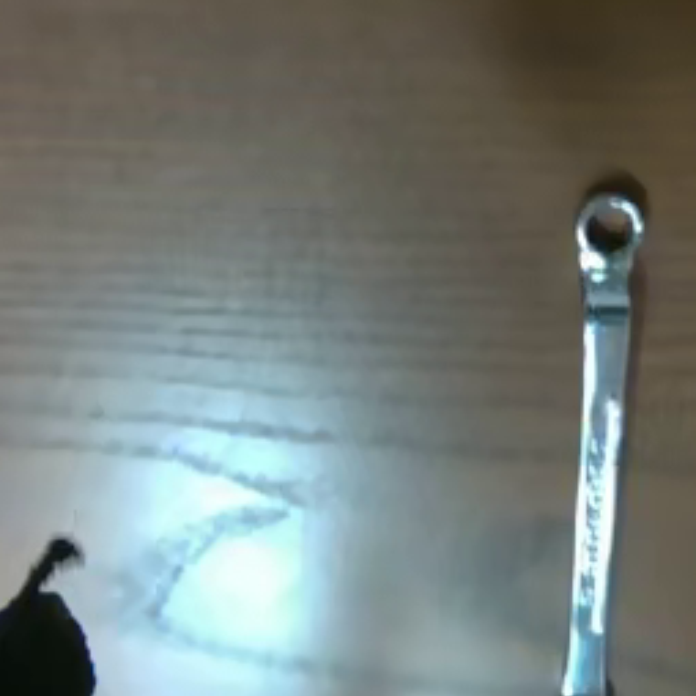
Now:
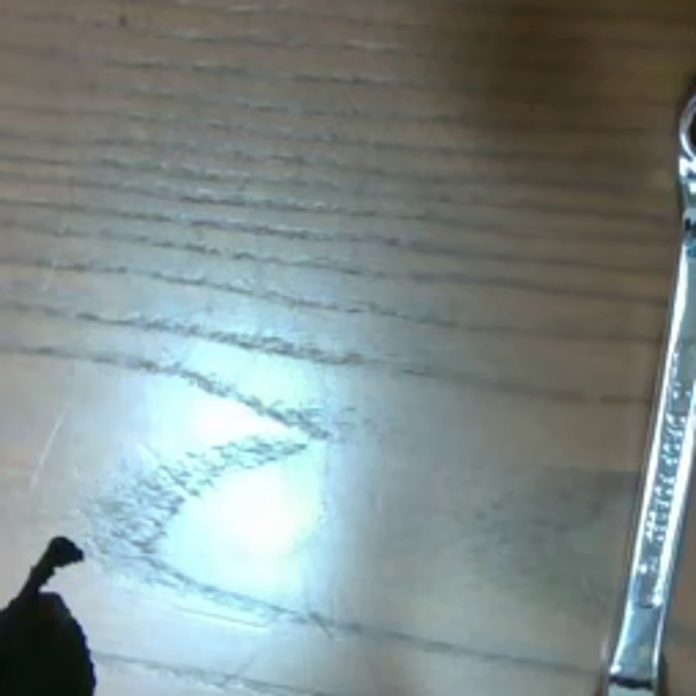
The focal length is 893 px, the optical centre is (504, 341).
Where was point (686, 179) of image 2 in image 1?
[587, 271]
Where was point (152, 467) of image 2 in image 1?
[154, 539]
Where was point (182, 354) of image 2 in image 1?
[177, 442]
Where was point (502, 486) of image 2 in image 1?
[457, 537]
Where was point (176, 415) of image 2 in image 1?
[174, 493]
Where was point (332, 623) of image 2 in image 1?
[318, 669]
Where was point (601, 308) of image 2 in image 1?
[526, 380]
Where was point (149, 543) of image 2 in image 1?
[154, 609]
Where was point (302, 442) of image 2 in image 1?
[283, 510]
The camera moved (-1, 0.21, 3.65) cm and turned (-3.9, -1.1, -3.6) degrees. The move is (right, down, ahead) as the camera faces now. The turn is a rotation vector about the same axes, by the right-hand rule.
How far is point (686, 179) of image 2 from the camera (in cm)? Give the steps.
Same point in image 1: (587, 271)
Lens distortion: small
Without the rotation = (587, 271) rotated by (3.9, 1.1, 3.6) degrees = (611, 215)
Parallax in x = 611 − 686 = -75 px
Pixels from centre = 611 − 504 = 107 px
Depth = (focal length × move right − pixels from centre × move ahead) / parallax = (893 × (-1) − 107 × 3.65) / (-75) = (-893 − 390.55) / (-75) = -1283.55 / (-75) = 17.1 cm
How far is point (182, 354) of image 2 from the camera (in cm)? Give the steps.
Same point in image 1: (177, 442)
Lens distortion: small
Without the rotation = (177, 442) rotated by (3.9, 1.1, 3.6) degrees = (194, 360)
Parallax in x = 194 − 182 = 12 px
Pixels from centre = 194 − 504 = -310 px
Depth = (focal length × move right − pixels from centre × move ahead) / parallax = (893 × (-1) − (-310) × 3.65) / 12 = (-893 − (-1131.5)) / 12 = 238.5 / 12 = 19.9 cm
